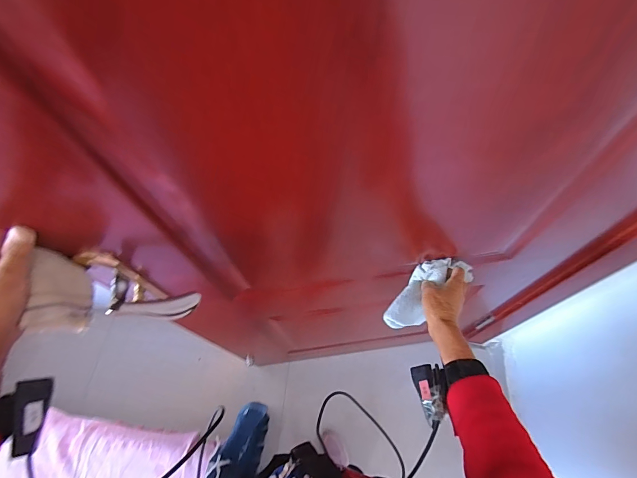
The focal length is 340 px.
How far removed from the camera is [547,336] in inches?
38.77

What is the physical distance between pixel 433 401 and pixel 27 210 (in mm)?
541

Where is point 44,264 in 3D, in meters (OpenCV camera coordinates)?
(-0.300, 0.028, 0.371)

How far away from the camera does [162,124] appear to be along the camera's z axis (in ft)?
2.701

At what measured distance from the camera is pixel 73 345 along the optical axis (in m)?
1.317

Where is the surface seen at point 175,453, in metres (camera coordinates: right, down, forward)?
(-0.361, 0.542, 0.854)

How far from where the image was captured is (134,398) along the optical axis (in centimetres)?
139.3

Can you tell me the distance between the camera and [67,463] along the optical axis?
33.17 inches

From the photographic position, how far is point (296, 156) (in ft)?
3.296

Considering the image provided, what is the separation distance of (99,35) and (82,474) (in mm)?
988

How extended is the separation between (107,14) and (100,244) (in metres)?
0.417

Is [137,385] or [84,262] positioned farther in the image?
[137,385]

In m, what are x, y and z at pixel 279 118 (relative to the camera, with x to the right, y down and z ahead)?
(-0.107, -0.328, 0.924)

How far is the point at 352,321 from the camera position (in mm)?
1205

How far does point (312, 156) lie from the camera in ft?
3.269

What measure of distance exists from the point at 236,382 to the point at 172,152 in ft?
2.976

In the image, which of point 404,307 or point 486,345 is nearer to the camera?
point 404,307

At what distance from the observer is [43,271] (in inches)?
14.58

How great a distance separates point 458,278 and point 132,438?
0.892 meters

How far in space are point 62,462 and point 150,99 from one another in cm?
91.1

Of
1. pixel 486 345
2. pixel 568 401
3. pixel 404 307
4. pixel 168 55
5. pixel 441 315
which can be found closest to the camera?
pixel 441 315

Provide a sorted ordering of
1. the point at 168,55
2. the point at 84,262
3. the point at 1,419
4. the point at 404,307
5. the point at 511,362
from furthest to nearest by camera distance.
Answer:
the point at 511,362 → the point at 168,55 → the point at 404,307 → the point at 84,262 → the point at 1,419

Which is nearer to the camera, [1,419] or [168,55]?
[1,419]
